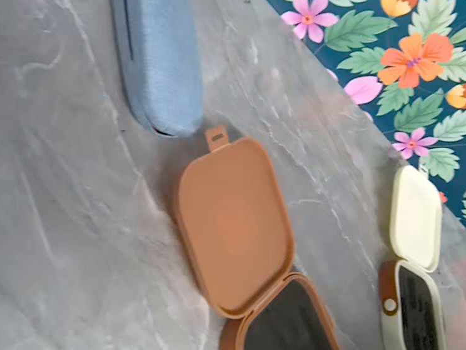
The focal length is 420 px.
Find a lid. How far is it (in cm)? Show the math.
Location: (415, 227)
Endpoints: (413, 262), (418, 170)
Size in pixels = √((418 - 413)² + (262 - 170)²) = 92 px
True size ≈ 10.6 cm
Distance = focal length · true size / size in pixels = 420 · 10.6 / 92 = 48.4 cm
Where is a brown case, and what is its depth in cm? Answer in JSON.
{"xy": [232, 212], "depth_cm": 29.7}
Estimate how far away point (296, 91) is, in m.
0.440
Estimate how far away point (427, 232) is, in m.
0.516
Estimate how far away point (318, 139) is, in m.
0.443
